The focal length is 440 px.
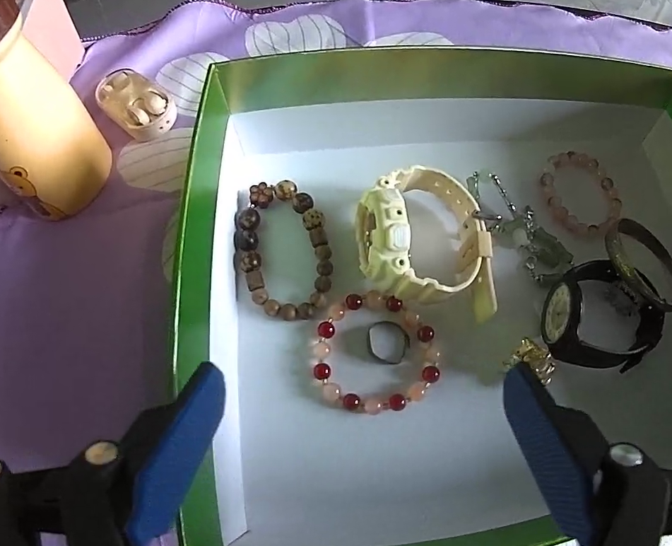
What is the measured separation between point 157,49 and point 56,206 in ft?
0.489

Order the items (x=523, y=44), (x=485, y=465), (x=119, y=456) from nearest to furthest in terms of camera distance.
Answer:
(x=119, y=456) < (x=485, y=465) < (x=523, y=44)

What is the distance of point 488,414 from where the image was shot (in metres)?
0.183

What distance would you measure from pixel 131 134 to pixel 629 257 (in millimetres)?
319

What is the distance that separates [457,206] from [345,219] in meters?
0.058

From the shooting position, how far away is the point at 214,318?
17.2 cm

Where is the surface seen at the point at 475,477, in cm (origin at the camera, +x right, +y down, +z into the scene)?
(6.1, 9.3, 17.2)

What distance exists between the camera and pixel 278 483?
6.92 inches

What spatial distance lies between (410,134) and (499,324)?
11.5cm

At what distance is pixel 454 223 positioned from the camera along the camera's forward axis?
0.221 meters

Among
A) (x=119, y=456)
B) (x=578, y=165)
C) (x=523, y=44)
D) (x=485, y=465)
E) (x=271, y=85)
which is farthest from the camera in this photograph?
(x=523, y=44)

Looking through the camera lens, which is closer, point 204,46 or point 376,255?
point 376,255

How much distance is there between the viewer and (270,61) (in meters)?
0.181

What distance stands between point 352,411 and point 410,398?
0.026 m

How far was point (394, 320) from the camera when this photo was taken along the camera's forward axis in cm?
20.2

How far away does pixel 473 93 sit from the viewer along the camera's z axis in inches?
8.04

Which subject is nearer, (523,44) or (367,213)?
(367,213)

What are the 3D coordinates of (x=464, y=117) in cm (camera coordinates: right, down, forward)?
(7.0, -8.6, 22.1)

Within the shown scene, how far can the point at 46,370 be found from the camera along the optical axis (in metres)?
0.199

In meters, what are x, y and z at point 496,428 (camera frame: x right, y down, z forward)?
(0.072, 0.072, 0.180)

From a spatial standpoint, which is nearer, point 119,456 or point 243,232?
point 119,456

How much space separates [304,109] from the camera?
0.211 m

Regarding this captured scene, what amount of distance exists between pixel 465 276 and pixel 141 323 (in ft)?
0.533
